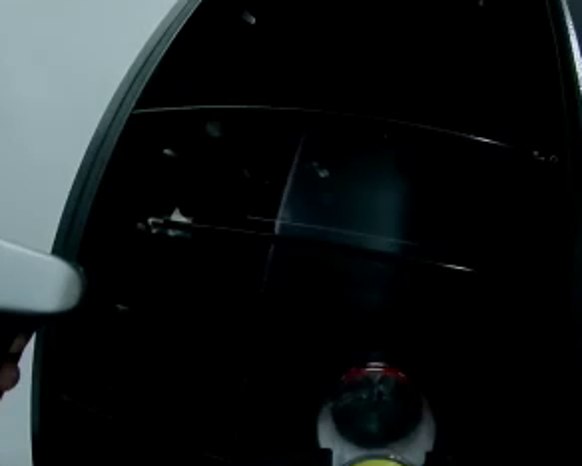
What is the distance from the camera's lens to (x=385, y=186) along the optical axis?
482mm

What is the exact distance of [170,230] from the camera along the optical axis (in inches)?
12.00

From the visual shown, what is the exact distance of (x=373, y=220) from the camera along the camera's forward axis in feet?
1.533

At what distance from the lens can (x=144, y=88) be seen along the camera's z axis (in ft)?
0.828
